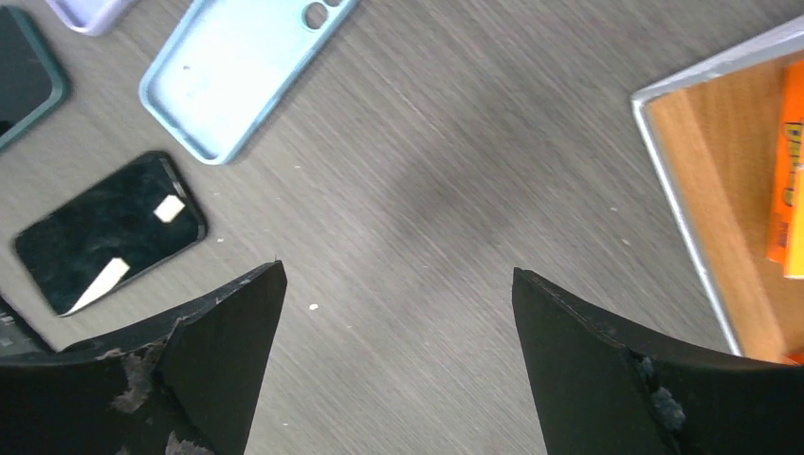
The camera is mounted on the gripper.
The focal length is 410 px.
<question>How much left-right adjustment before the fingers are lined up with the lilac case at (93, 21) in cm?</question>
<answer>Probably 20.2 cm left.</answer>
<question>Sideways move to line up with the dark phone at (34, 90), please. Answer in cm.</question>
<answer>Probably 25.3 cm left.</answer>
<question>Is the gripper going to be short of the dark phone at (34, 90) even after moving 20 cm in the direction it points? True or false?</question>
<answer>false</answer>
<question>left/right distance from the fingertips to the black phone at (132, 220)
Answer in cm.</question>
<answer>Close to 18.9 cm left.</answer>
<question>Where does the phone case at (238, 51) sit laterally compared with the fingertips in cm?</question>
<answer>10.4 cm left or so.</answer>
